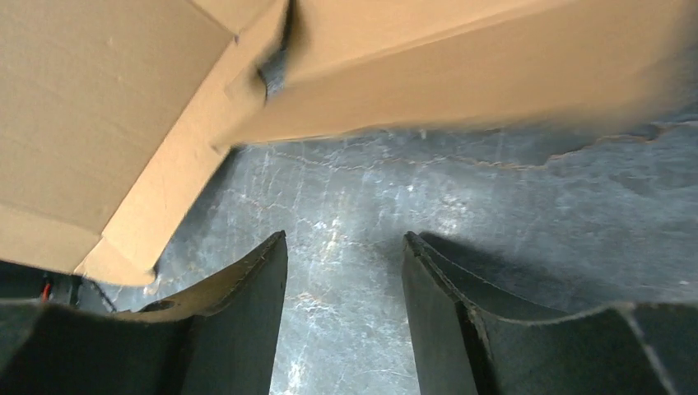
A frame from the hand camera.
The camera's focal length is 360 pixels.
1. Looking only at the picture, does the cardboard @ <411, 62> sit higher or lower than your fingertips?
Higher
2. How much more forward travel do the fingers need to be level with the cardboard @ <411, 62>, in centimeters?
Approx. 6.6 cm
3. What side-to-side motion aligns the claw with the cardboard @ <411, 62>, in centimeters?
Right 3.0 cm
